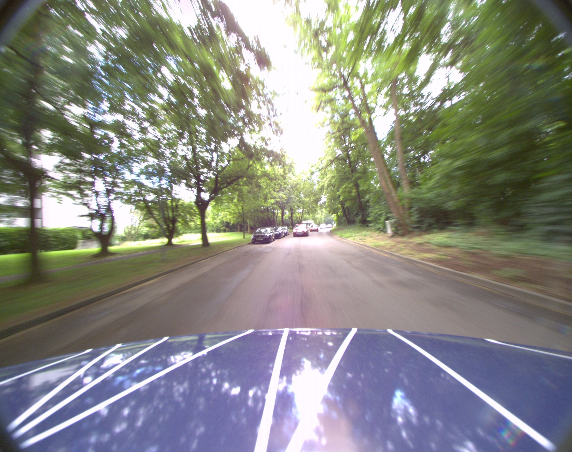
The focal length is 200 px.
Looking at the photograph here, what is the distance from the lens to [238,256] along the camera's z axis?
36.7 feet

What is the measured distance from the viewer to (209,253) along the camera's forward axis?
40.6 feet

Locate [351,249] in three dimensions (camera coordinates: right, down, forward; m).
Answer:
(4.12, 1.33, 12.76)

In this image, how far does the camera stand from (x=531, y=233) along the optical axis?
5401 millimetres

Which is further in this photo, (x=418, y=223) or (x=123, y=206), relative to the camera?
(x=123, y=206)

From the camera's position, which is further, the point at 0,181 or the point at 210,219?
the point at 210,219

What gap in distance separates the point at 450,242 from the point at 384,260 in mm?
2464

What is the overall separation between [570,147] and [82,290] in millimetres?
13255

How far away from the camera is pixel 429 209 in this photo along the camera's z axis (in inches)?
396

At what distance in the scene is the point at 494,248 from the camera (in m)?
6.20

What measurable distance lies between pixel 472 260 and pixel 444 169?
3225mm

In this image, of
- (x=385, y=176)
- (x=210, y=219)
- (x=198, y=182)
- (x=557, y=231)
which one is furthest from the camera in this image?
(x=210, y=219)

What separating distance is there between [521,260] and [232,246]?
50.2ft

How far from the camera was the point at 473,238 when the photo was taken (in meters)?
7.37

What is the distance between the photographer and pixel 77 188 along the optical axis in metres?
14.4

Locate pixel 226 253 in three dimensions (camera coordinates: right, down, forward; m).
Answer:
(-3.76, 1.58, 12.35)

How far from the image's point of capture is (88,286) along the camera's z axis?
231 inches

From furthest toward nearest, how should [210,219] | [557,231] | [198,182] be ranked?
[210,219], [198,182], [557,231]

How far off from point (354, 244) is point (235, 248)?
895 centimetres

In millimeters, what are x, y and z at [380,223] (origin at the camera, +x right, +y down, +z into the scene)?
(7834, -397, 16840)

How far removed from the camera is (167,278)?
272 inches

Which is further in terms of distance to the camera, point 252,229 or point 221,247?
point 252,229

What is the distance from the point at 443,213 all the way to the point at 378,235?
5.70 metres
